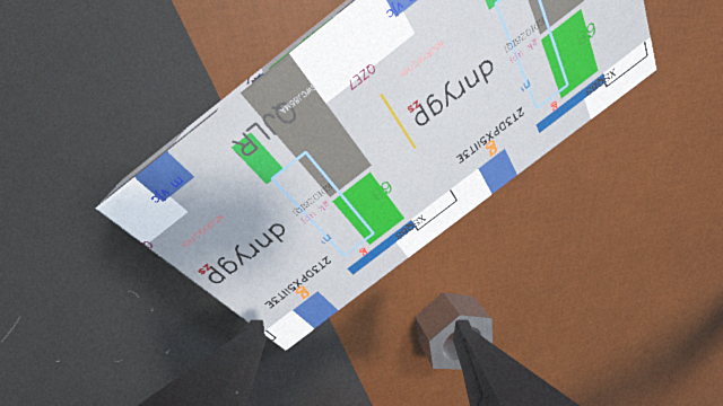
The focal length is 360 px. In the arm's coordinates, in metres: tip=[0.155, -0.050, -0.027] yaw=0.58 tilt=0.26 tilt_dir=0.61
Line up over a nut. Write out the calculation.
Nut: at (442, 324)
Going straight down, the gripper lands at: (343, 286)
Offset right in the image ≈ 0.057 m
Offset up in the image ≈ -0.046 m
Image right, in the arm's axes = (cos(yaw), sin(yaw)) = (cos(0.58), sin(0.58)) = (0.836, 0.548)
Image up, in the arm's axes = (-sin(yaw), cos(yaw)) = (-0.548, 0.836)
Move = offset right * image right + offset up * image up = 0.057 * (0.836, 0.548) + (-0.046) * (-0.548, 0.836) = (0.073, -0.007) m
Target = tip + move = (0.155, -0.050) + (0.073, -0.007) = (0.228, -0.057) m
Distance to move = sqrt(0.073^2 + (-0.007)^2) = 0.073 m
Lined up before moving (within 0.02 m)? 0.073 >= 0.02, so no
